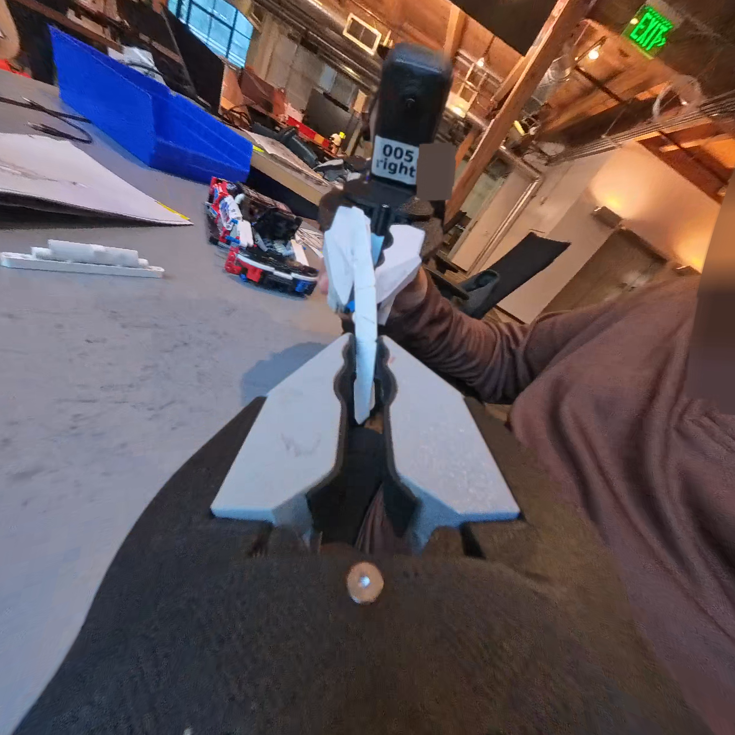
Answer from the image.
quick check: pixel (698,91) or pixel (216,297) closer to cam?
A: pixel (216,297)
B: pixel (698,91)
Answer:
A
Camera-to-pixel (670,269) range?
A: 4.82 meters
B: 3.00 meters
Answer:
A
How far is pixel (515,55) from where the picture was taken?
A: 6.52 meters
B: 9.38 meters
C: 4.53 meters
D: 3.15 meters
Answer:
C
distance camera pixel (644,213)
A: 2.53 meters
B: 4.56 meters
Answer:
B
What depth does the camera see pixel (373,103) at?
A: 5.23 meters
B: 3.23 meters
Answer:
B
